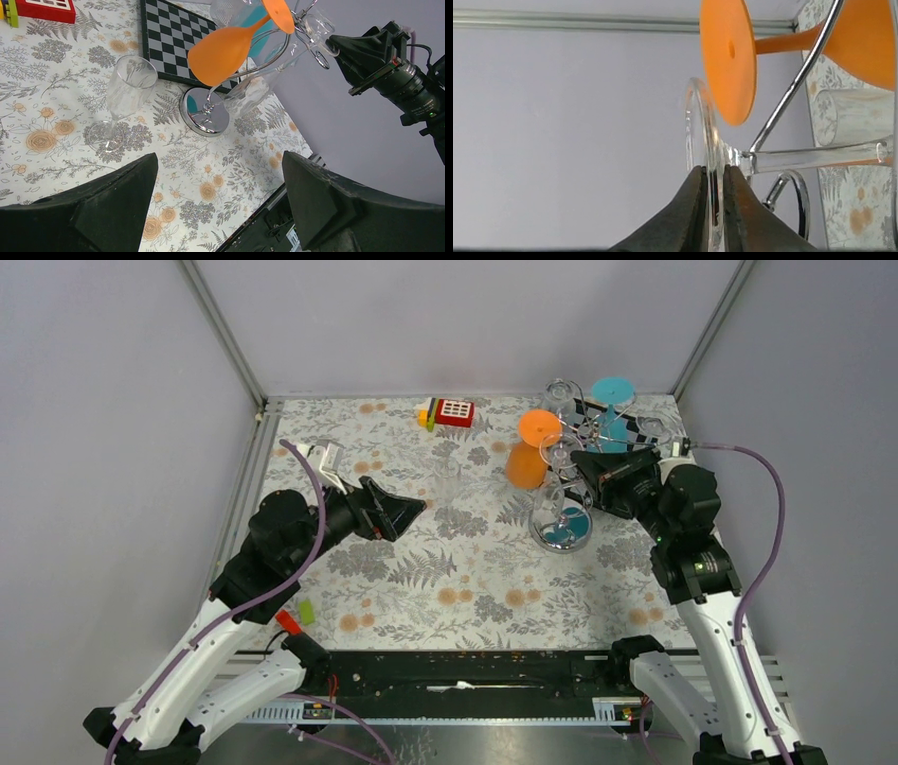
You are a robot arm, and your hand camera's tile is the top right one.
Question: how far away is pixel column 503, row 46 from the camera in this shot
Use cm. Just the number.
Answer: 97.2

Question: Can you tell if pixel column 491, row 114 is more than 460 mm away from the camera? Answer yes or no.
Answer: yes

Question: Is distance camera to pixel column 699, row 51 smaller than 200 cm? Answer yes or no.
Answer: yes

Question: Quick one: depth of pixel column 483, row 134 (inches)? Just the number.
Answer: 36.2

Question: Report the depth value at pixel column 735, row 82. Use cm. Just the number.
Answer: 20.5

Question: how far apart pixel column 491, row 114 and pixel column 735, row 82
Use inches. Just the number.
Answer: 32.9

